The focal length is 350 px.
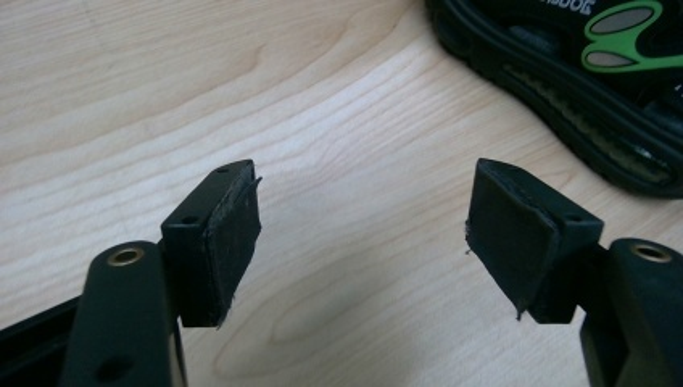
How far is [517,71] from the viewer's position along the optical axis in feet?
0.552

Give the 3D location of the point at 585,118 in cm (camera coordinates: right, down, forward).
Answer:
(10.9, -3.4, 15.5)

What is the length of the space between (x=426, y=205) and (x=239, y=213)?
0.286ft

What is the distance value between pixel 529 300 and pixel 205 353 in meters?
0.105

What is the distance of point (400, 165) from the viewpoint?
15.9 cm

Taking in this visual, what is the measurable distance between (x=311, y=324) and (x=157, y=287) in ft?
0.249

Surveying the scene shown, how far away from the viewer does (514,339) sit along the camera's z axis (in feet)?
0.431

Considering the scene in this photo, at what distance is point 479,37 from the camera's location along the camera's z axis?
0.555 ft

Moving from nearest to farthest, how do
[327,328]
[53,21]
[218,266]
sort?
[218,266]
[327,328]
[53,21]

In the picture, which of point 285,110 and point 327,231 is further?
point 285,110

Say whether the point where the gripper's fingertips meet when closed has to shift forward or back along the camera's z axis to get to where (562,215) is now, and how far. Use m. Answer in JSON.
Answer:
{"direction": "back", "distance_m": 0.035}

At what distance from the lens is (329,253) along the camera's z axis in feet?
0.458

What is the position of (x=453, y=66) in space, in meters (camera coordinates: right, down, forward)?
(0.059, -0.067, 0.185)

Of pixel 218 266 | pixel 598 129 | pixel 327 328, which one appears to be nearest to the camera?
pixel 218 266

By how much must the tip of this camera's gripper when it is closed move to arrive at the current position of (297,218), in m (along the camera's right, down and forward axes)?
(-0.023, 0.015, 0.037)

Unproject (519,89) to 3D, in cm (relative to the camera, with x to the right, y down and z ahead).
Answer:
(8.8, -5.2, 17.2)

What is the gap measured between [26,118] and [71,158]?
3.1 centimetres

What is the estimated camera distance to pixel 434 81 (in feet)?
0.591

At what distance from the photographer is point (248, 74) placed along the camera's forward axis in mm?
173

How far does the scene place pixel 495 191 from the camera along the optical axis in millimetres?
92

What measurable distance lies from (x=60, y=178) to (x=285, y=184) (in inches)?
3.64

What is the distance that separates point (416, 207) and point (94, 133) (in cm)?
14.5

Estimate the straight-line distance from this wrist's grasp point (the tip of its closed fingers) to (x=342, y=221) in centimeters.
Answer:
4.1

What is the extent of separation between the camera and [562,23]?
14.6cm

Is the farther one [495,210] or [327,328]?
[327,328]

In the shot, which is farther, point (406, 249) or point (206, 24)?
point (206, 24)

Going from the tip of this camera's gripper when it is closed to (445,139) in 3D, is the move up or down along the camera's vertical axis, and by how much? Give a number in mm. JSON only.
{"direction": "up", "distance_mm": 21}
